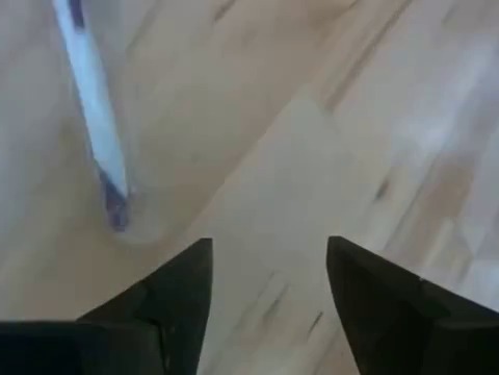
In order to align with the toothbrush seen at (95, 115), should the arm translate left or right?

left

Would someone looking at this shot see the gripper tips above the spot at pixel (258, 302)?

yes

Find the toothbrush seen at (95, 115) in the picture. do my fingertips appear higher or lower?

lower

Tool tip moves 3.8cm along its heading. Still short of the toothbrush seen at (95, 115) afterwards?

no

